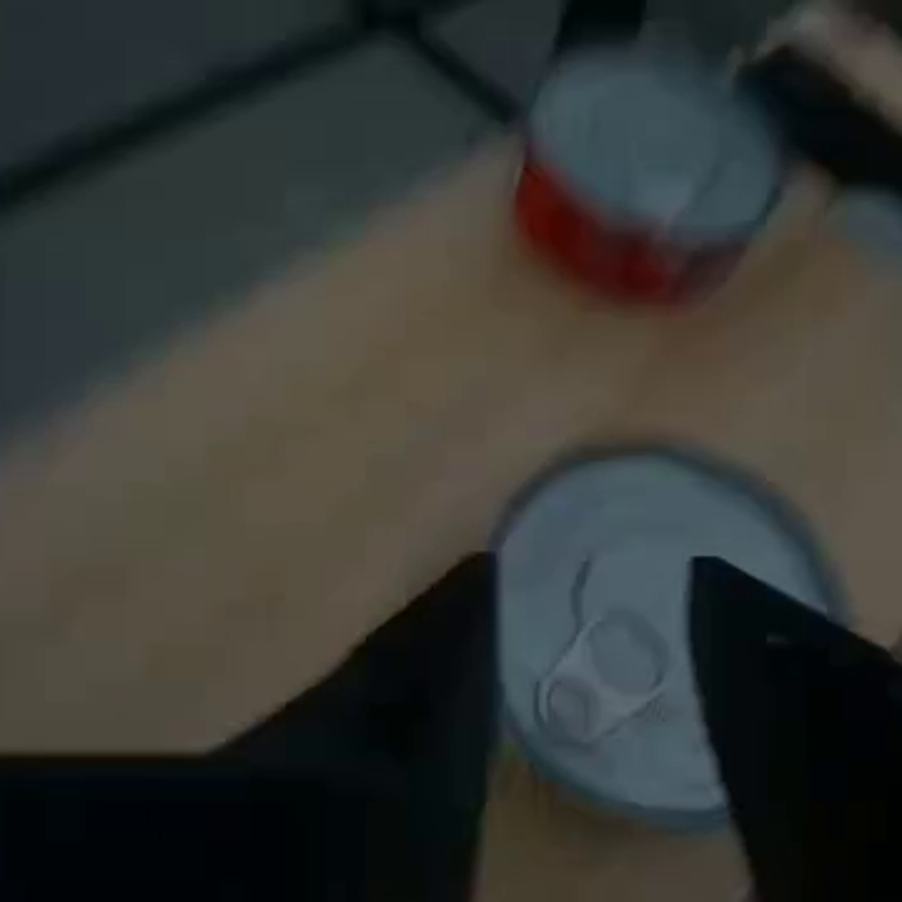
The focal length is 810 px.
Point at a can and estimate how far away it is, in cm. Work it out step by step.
Pixel: (652, 166)
Edges: (530, 119), (756, 232)
Apparent size = √((756 - 530)² + (232 - 119)²) = 253 px
Physical size ≈ 7.6 cm
Depth = focal length · physical size / apparent size = 810 · 7.6 / 253 = 24.3 cm
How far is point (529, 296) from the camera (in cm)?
25.2
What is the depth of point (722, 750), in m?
0.093
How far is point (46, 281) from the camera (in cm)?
132.2
